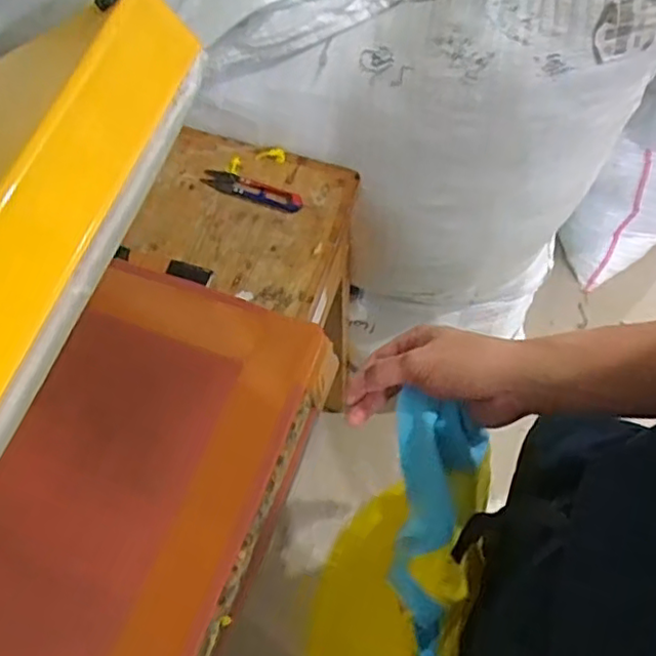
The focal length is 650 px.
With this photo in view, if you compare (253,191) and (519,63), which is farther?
(253,191)

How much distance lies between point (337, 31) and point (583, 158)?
12.20 inches

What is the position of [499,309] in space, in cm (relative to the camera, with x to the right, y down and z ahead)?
(29.0, -3.2, 109.4)

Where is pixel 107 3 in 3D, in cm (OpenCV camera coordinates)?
(-8.4, -12.4, 24.7)

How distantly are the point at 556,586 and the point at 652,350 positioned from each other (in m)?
0.155

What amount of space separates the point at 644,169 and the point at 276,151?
90.3cm

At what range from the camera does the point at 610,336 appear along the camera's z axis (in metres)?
0.405

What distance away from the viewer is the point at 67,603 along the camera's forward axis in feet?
1.315

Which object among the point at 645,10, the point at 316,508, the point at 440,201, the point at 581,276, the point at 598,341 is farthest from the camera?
the point at 581,276

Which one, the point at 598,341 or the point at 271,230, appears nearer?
the point at 598,341

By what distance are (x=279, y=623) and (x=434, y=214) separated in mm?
863

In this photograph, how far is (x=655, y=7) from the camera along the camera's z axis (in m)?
0.608

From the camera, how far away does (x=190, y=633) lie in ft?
1.334

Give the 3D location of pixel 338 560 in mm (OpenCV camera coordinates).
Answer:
(15, 334, 931)

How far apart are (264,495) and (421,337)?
157 mm

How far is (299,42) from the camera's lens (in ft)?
2.186

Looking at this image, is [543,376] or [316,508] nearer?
[543,376]

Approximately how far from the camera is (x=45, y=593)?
40.3cm

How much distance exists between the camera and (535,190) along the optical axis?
0.747 meters

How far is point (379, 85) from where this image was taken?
0.671 m

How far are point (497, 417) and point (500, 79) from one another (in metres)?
0.369

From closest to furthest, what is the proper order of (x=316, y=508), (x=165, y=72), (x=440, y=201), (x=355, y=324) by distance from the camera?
(x=165, y=72)
(x=440, y=201)
(x=355, y=324)
(x=316, y=508)

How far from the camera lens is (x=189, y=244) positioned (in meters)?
0.670
